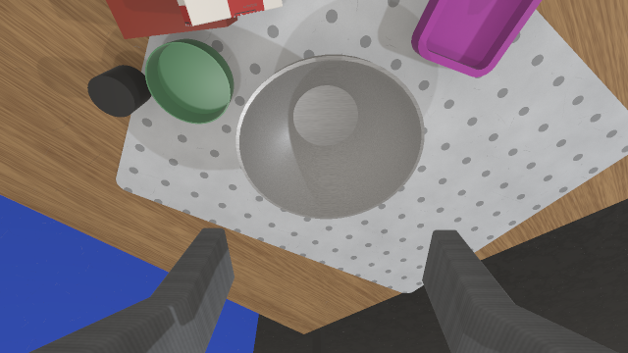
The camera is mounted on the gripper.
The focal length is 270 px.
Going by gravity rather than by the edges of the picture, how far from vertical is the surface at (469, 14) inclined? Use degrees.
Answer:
90
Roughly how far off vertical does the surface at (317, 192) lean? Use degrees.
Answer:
26
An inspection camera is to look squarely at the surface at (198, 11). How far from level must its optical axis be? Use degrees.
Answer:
42
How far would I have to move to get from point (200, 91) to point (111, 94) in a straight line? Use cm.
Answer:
6.5
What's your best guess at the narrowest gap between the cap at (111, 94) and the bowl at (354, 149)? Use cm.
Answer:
9.2
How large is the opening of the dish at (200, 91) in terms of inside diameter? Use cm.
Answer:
6.3
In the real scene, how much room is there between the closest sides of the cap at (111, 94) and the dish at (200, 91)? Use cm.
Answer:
0.8
